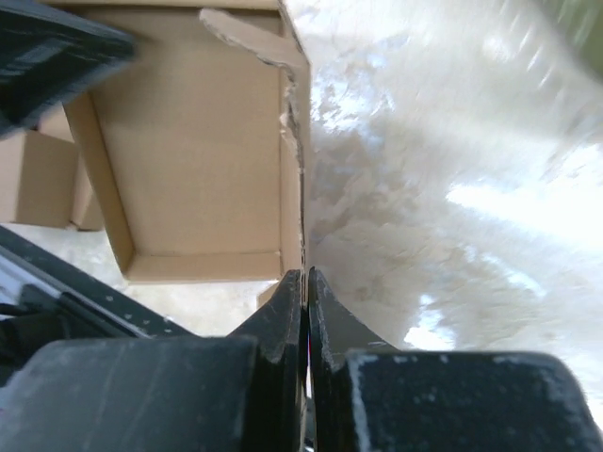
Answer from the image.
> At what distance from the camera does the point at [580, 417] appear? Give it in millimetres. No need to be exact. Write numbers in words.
thirty millimetres
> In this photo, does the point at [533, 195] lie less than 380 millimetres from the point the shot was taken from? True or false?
true
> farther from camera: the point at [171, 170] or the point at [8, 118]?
the point at [171, 170]
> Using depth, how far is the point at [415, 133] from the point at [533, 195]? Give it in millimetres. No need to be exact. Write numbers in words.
one hundred four millimetres
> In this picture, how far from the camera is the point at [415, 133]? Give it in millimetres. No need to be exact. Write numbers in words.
three hundred twelve millimetres
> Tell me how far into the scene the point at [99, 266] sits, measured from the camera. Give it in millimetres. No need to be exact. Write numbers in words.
four hundred sixty-two millimetres
